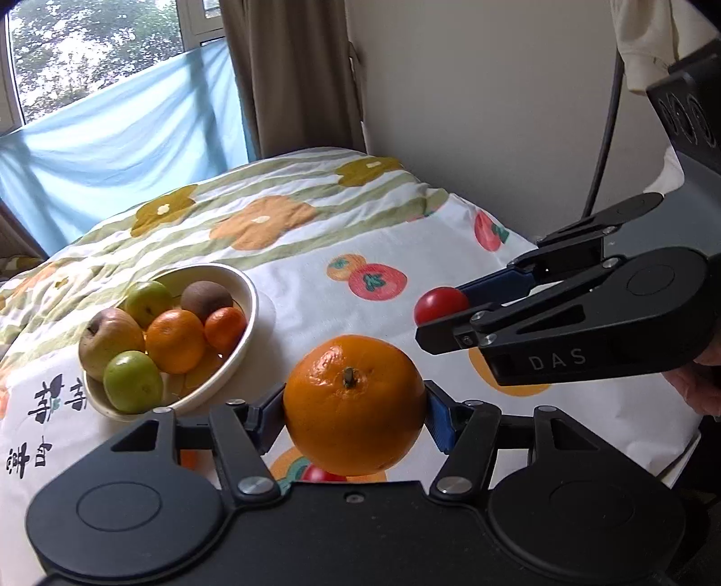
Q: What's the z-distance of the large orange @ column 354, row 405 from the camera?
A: 4.5 in.
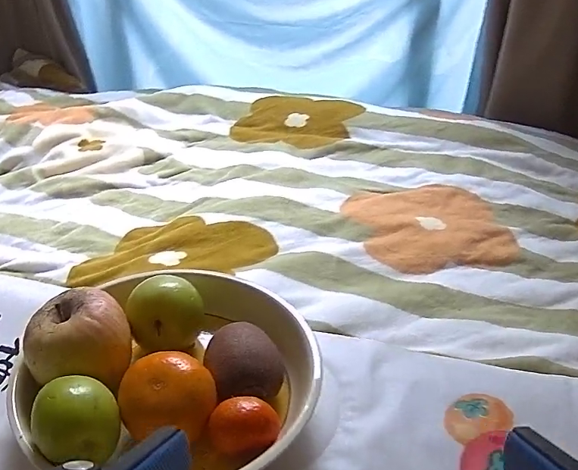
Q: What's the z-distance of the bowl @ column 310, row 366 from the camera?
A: 13.4 in.
